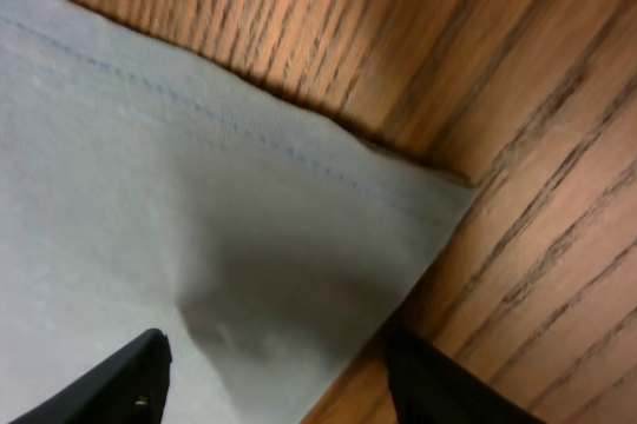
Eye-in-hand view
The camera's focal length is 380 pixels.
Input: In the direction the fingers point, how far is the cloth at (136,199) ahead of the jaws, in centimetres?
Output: 1.6 cm
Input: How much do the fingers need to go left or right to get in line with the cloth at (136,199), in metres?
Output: 0.035 m left
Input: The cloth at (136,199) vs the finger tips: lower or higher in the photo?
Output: higher
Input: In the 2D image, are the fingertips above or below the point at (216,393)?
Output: above
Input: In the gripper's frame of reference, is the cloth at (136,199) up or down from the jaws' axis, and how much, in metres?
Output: 0.034 m up
